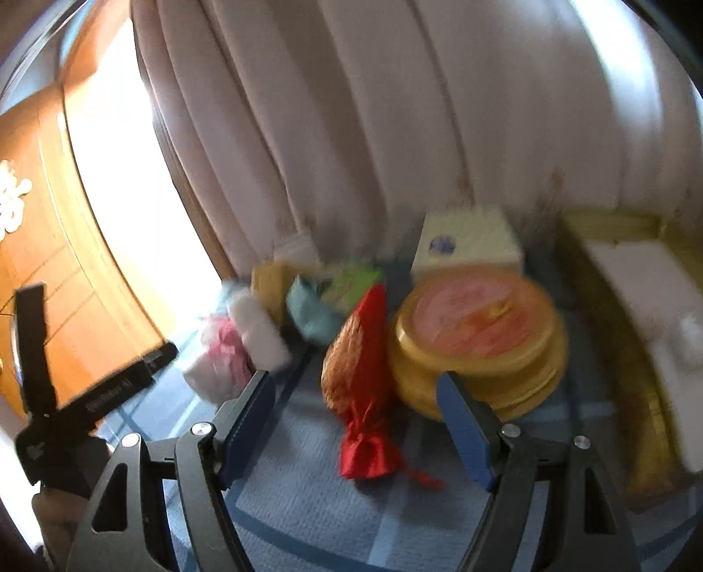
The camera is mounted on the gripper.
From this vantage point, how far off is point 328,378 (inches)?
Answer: Around 6.3 inches.
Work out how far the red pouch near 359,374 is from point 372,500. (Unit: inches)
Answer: Around 3.0 inches.
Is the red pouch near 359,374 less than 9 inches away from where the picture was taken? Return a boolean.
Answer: True
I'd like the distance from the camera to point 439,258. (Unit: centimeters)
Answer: Around 20.6 centimeters.
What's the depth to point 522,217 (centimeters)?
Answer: Around 25.3 centimeters.
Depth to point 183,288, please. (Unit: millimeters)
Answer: Around 1133 millimeters.
